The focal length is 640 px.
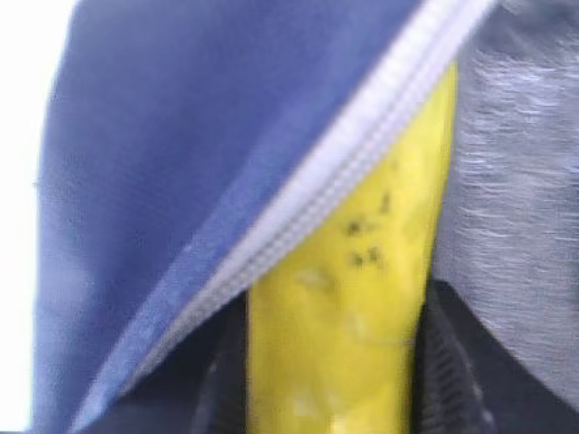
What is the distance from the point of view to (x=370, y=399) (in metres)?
0.092

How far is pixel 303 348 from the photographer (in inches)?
3.56

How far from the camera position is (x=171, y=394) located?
82 millimetres

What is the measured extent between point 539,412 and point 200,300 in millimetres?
45

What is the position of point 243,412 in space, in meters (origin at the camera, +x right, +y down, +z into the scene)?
(-0.007, 0.030, 0.101)

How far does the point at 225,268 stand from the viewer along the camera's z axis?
8.6 centimetres

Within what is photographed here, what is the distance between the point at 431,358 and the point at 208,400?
3.5cm

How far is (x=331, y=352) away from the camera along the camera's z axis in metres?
0.090

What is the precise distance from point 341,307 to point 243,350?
0.063 feet

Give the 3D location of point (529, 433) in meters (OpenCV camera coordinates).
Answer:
(0.026, 0.024, 0.070)

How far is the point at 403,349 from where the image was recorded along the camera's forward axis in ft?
0.310

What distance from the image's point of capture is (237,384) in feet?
0.309

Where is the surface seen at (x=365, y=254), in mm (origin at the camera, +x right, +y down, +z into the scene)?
(10, 5, 87)

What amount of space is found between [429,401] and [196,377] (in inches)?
1.45

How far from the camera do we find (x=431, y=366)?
0.096m

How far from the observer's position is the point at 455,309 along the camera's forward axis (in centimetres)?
10.1

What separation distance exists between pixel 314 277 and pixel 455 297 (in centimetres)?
3.0
